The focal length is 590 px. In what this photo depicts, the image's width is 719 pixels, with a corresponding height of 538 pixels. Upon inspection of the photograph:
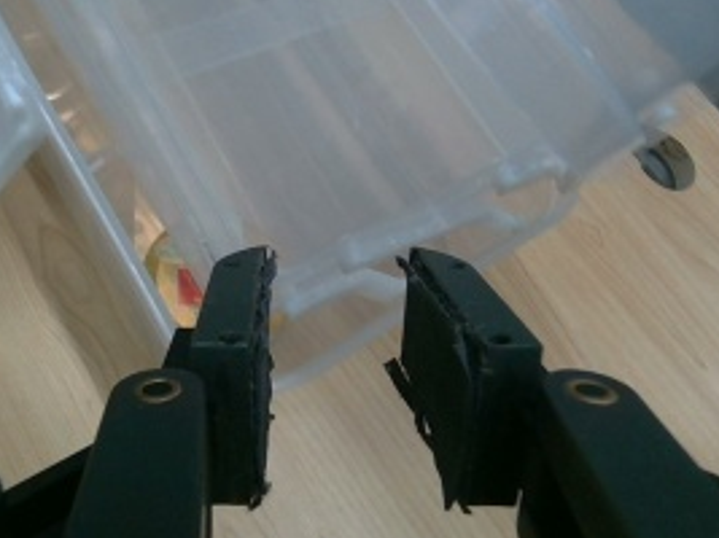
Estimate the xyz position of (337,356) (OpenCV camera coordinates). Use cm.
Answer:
(-1.1, 4.3, 29.0)

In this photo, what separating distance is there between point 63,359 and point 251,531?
0.113 m

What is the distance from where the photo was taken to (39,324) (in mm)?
252

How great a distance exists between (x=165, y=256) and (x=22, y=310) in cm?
7.1

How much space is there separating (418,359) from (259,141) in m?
0.145

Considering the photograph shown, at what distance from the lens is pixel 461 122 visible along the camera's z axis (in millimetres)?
234

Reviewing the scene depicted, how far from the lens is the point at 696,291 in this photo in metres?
0.398

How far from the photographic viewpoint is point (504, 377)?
74mm

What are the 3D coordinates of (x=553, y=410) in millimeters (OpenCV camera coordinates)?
(21, 16, 68)

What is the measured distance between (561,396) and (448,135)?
0.175 m

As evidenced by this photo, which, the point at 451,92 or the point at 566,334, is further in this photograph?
the point at 566,334

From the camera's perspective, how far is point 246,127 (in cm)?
21.6

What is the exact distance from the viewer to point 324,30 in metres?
0.238

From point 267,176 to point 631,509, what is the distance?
0.577 feet

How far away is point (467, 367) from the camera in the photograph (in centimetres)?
7.7

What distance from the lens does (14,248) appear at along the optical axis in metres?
0.259

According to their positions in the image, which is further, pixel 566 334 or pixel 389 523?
pixel 566 334

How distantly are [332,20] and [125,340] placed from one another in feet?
0.556

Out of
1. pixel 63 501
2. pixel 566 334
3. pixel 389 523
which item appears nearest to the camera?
pixel 63 501

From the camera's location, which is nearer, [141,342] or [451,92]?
[451,92]

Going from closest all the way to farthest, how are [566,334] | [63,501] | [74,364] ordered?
[63,501] < [74,364] < [566,334]

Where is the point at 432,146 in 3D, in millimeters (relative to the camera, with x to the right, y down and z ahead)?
(27, -47, 229)

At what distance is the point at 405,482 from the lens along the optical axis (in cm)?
28.6
